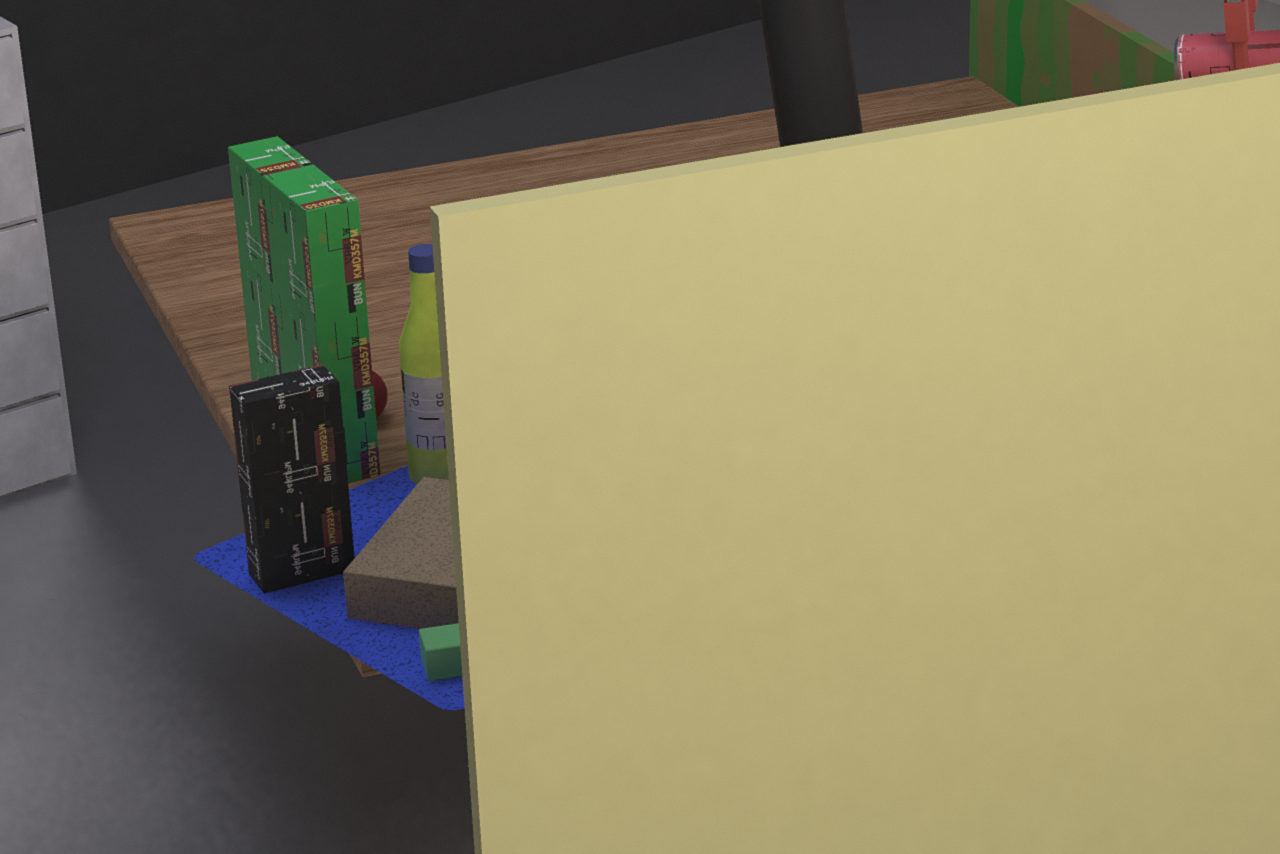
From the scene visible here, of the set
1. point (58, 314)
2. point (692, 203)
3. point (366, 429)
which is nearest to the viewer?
point (692, 203)

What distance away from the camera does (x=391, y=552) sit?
2548 mm

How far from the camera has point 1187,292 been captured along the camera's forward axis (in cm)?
218.4

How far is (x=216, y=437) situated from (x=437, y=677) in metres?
2.09

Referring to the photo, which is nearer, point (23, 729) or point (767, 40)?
point (767, 40)

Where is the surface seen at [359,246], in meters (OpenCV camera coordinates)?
(-0.258, -0.166, 2.679)

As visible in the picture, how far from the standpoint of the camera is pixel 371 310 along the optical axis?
3.14 m

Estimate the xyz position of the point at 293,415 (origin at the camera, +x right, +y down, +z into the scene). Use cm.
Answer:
(-30.1, -1.0, 252.7)

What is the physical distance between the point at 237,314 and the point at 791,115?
79.3cm

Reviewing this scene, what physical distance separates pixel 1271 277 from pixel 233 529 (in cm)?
226.8

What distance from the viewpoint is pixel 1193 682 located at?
2.35 meters

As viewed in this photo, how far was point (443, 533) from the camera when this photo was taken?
2576 millimetres

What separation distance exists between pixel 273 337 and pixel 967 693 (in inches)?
34.14

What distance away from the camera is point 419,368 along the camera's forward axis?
2706mm

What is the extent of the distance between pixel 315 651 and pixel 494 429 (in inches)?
75.21

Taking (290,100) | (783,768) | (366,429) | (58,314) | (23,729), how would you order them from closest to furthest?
(783,768) < (366,429) < (23,729) < (58,314) < (290,100)

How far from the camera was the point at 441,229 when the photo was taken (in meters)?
1.94

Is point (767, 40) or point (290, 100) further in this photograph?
point (290, 100)

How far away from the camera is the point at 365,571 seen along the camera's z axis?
8.262 ft

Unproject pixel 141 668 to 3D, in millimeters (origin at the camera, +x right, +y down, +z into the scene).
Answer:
(-660, 320, 3851)

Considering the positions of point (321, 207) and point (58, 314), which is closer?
point (321, 207)

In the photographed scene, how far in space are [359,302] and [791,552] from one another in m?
0.70

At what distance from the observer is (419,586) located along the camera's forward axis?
2501 millimetres
